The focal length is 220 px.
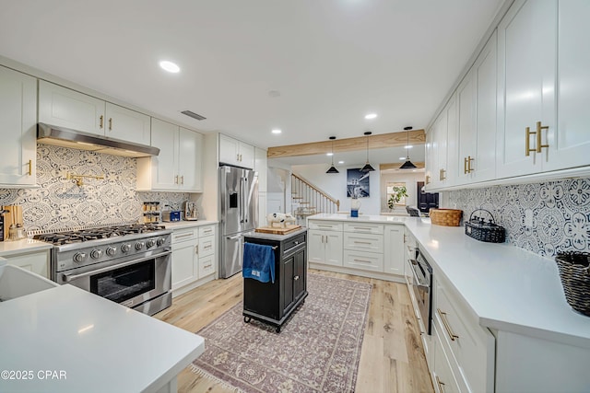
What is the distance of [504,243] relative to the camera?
169 centimetres

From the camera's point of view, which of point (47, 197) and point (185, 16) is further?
point (47, 197)

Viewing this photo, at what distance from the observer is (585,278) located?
27.1 inches

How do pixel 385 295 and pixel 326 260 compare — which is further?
pixel 326 260

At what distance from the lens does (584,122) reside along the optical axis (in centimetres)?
75

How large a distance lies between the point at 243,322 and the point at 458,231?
2.43 meters

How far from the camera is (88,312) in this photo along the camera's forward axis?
2.60ft

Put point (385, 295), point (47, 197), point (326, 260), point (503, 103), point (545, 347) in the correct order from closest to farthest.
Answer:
point (545, 347)
point (503, 103)
point (47, 197)
point (385, 295)
point (326, 260)

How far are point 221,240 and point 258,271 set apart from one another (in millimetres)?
1621

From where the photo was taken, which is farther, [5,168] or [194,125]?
[194,125]

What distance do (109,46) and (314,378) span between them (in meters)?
2.83

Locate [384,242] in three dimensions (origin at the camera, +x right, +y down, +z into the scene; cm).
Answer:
(139, 71, 338)

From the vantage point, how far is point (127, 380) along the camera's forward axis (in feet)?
1.65

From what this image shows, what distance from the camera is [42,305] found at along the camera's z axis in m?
0.84

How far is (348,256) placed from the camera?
3621mm

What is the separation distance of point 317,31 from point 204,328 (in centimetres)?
271

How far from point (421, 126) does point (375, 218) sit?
160cm

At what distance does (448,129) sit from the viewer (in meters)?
2.28

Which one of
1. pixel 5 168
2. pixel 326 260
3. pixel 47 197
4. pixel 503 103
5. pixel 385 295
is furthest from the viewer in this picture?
pixel 326 260

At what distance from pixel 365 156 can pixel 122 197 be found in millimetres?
4804

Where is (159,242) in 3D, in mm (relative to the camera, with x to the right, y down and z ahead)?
(-1554, 530, 2520)

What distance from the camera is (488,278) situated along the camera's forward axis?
3.34ft

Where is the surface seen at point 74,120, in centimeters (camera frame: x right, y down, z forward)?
(-213, -74, 211)
